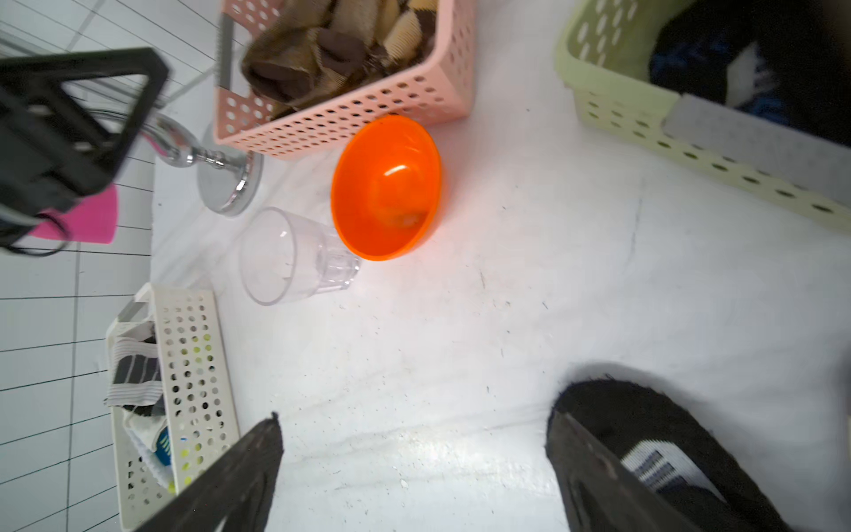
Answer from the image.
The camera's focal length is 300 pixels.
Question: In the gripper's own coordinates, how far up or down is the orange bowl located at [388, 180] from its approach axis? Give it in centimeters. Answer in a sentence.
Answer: For the arm to point straight at the orange bowl located at [388, 180], its up/down shift in the gripper frame is 2.9 cm up.

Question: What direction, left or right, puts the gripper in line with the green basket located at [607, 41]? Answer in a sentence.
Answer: The green basket located at [607, 41] is positioned to the gripper's right.

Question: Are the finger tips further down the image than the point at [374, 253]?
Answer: Yes.

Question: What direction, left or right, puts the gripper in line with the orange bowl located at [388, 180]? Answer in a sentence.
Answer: The orange bowl located at [388, 180] is positioned to the gripper's left.

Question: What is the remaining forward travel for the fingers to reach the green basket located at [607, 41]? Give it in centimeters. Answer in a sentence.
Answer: The gripper's remaining advance to be level with the green basket located at [607, 41] is 16.1 cm.

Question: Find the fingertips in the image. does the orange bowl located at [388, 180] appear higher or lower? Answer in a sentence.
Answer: In the image, the orange bowl located at [388, 180] appears higher than the fingertips.

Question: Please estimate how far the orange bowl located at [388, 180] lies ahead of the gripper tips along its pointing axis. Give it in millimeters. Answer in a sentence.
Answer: The forward offset of the orange bowl located at [388, 180] from the gripper's fingertips along the gripper's pointing direction is 229 mm.

